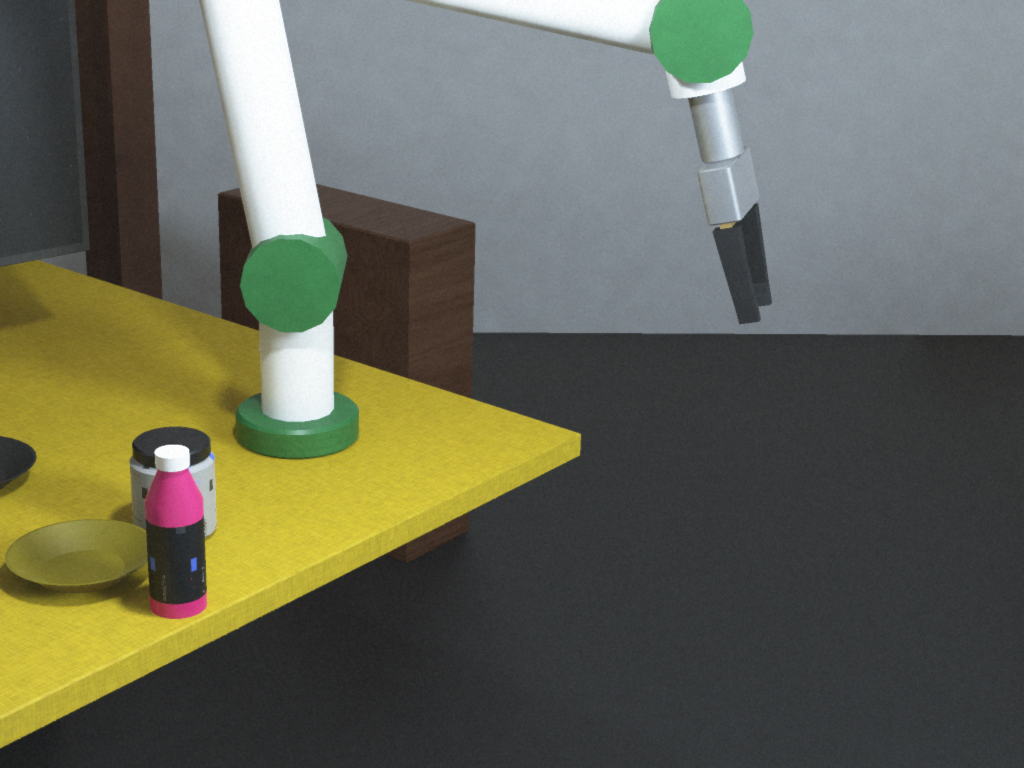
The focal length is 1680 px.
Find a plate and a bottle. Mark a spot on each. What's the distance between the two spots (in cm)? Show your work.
Plate: at (79, 554), depth ≈ 162.6 cm
Bottle: at (175, 537), depth ≈ 149.3 cm
Difference in the image plane ≈ 12.3 cm
Depth difference = 162.6 − 149.3 = 13.3 cm
Total distance = √(difference in the image plane² + depth difference²) = √(12.3² + 13.3²) = 18.1 cm
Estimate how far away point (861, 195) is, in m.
4.601
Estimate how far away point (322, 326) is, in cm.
185.3
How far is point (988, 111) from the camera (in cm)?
454.2
